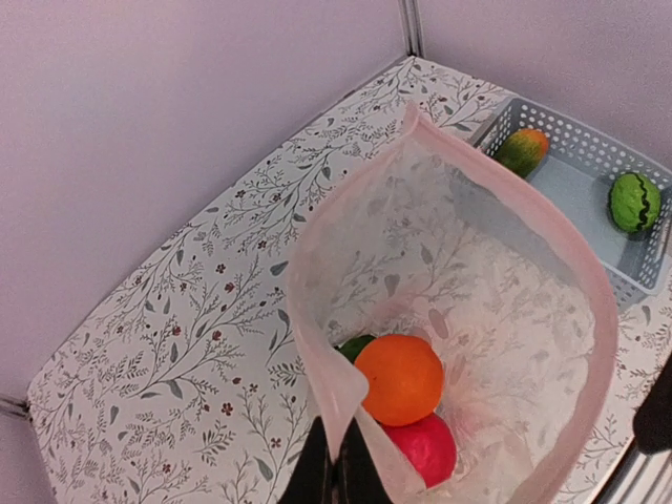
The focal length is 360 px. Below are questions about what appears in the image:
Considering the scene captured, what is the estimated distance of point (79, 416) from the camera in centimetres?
44.9

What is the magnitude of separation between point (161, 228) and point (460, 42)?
27.75 inches

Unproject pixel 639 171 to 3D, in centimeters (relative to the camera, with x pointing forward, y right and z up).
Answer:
(36.4, 42.7, 10.6)

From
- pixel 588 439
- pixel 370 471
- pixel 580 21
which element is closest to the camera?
pixel 370 471

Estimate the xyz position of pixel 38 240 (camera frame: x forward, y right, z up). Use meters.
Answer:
(0.427, -0.458, 0.011)

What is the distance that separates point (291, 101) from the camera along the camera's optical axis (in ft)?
2.05

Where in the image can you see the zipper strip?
(315,347)

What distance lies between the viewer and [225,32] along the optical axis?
1.526ft

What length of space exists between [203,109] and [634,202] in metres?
0.64

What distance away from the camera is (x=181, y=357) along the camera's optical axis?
1.525ft

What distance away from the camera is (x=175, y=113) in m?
0.49

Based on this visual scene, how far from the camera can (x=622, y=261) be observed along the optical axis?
37.0 cm

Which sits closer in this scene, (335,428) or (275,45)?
(335,428)

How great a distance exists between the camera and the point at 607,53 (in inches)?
16.10

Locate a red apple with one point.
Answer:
(422, 447)

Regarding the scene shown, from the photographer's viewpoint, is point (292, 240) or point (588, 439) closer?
point (588, 439)

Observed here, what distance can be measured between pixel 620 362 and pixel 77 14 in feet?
2.60

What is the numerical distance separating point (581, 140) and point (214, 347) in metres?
0.60

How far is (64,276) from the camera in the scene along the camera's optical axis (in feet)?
1.60
